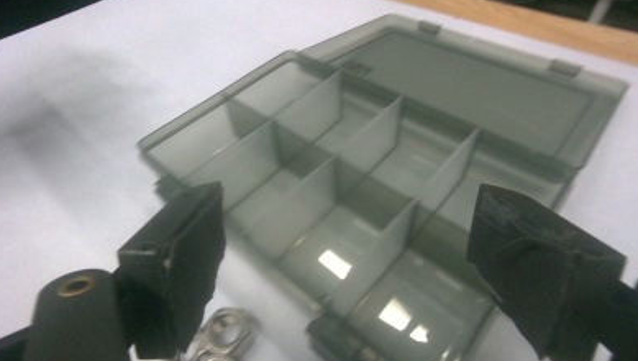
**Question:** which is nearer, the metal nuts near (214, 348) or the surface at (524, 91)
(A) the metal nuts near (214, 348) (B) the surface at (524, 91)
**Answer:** A

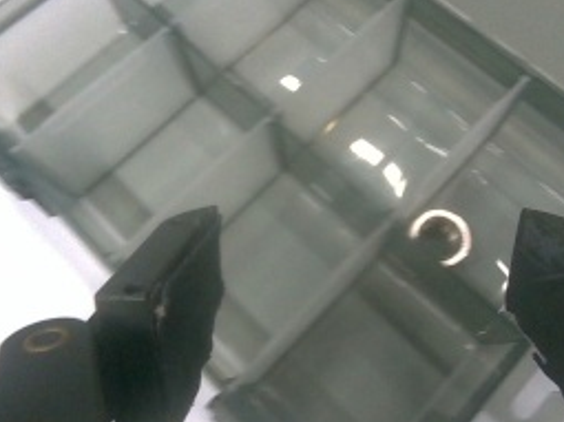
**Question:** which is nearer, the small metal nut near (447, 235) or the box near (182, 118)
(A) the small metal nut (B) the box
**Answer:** A

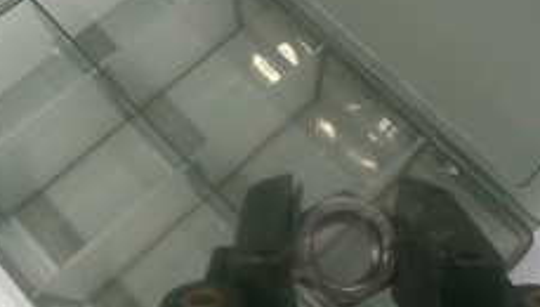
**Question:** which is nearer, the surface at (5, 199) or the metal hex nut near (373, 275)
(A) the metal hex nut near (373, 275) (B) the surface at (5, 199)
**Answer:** A

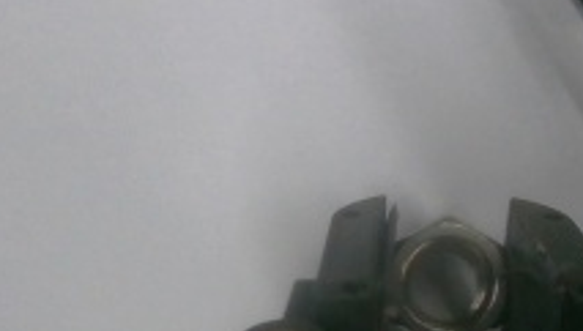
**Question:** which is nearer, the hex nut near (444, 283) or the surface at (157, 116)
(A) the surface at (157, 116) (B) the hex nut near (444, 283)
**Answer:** B

